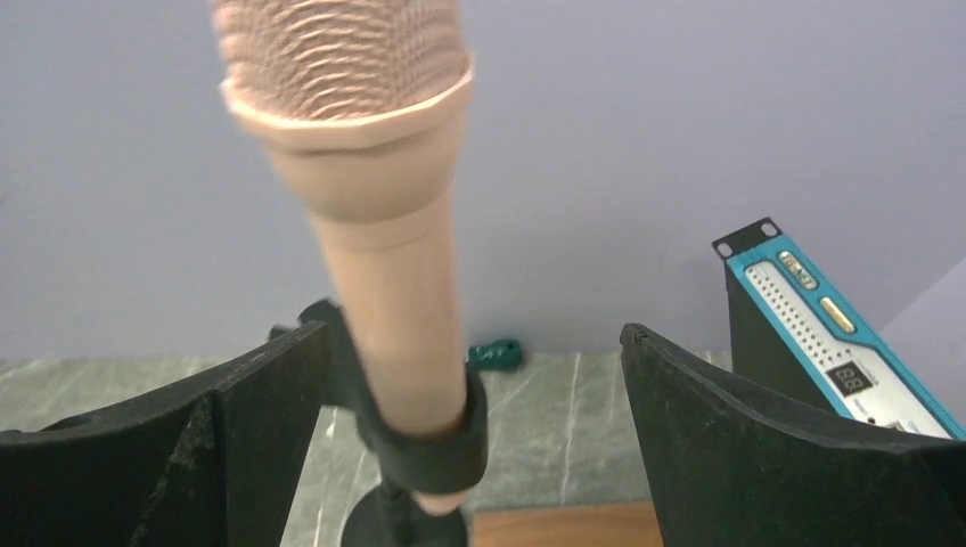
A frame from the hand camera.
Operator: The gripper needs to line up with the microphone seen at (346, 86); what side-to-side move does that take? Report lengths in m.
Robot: 0.019m left, roughly.
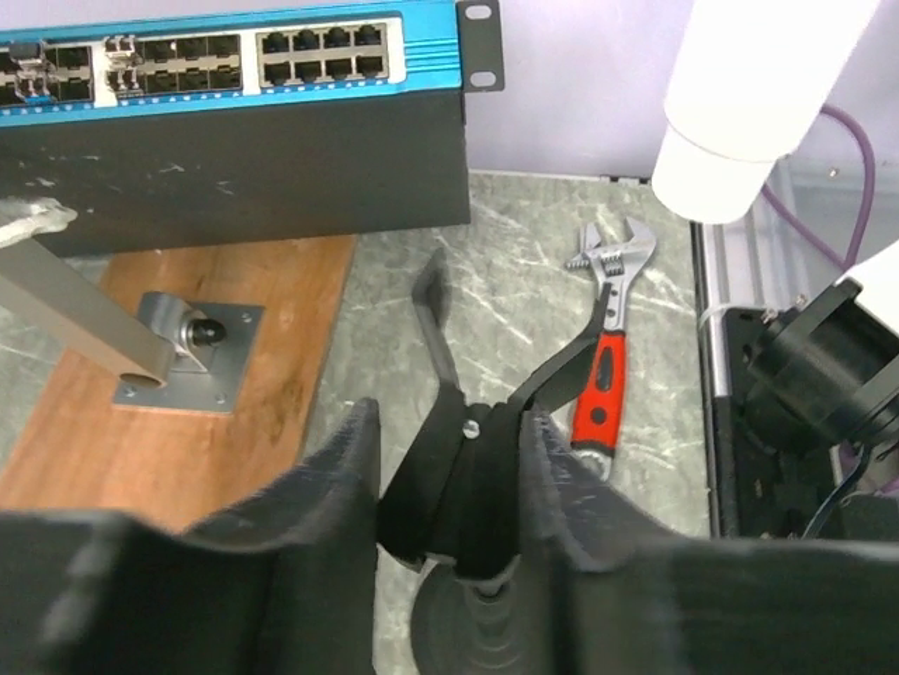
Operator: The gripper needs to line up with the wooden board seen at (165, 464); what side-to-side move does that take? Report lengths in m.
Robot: 0.235m left, roughly.
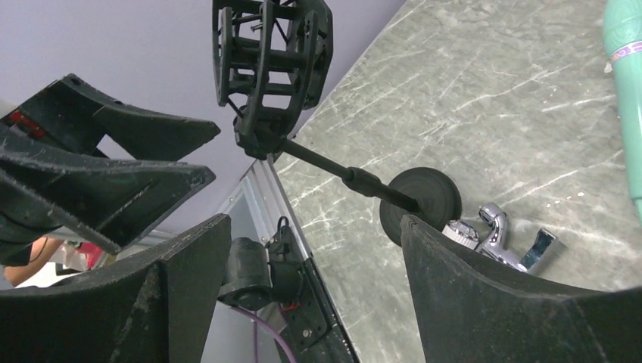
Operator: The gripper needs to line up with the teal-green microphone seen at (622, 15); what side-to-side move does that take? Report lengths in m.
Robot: 0.281m right, roughly.
